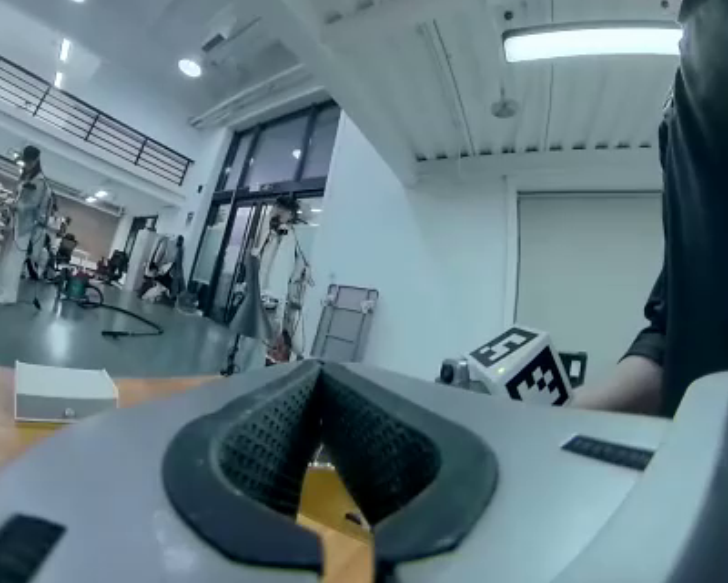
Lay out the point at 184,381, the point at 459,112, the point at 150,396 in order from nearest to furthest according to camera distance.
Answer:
the point at 150,396 < the point at 184,381 < the point at 459,112

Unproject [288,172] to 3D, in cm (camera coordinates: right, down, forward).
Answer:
(-129.1, -205.9, 431.8)

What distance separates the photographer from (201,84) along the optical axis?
388.5 cm

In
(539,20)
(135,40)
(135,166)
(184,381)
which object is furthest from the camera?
(135,166)

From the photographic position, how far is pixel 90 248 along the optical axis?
13.198ft

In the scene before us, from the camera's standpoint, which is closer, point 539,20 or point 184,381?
point 184,381

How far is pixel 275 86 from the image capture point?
380.7 cm

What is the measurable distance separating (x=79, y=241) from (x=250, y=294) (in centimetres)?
623.5

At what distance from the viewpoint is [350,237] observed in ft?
11.387

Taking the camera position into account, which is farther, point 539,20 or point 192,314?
point 192,314

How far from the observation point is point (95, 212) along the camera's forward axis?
3.973 meters

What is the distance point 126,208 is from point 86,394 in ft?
21.322

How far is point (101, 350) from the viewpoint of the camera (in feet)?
5.863

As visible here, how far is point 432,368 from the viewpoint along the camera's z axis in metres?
2.926

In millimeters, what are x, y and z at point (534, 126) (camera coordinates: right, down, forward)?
(1718, -1484, 2194)

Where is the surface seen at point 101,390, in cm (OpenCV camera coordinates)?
(-62.8, 28.8, 50.1)

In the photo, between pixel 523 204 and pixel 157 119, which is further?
pixel 157 119

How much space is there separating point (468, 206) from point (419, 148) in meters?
0.873

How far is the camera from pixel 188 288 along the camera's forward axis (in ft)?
16.337

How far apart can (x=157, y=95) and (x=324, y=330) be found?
5.943 metres

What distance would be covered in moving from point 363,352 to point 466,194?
2165 mm

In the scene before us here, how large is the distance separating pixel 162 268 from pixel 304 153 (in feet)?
12.012

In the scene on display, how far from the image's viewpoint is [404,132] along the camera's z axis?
2589 mm
